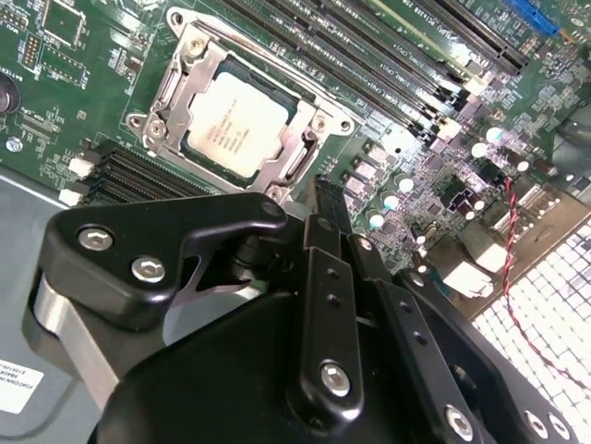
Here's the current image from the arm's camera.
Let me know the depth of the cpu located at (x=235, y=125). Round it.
Approx. 7in.
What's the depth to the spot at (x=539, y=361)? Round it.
Approx. 6in.
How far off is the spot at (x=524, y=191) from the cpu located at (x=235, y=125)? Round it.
Approx. 6in.
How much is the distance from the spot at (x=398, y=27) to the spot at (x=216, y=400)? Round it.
Approx. 7in.
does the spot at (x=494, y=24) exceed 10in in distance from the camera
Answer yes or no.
No.
